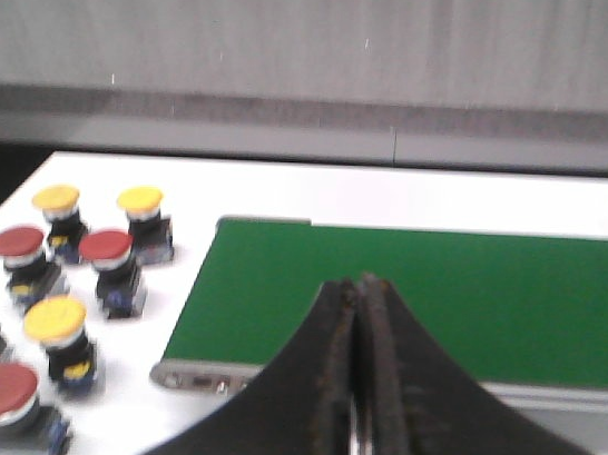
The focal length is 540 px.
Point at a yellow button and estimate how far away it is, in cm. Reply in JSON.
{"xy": [56, 318], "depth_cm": 36.5}
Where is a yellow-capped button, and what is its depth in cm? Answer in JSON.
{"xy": [137, 199], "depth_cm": 47.3}
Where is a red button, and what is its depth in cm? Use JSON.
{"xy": [18, 240], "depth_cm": 42.4}
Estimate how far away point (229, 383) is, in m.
0.343
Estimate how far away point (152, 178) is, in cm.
62.9
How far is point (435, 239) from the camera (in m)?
0.448
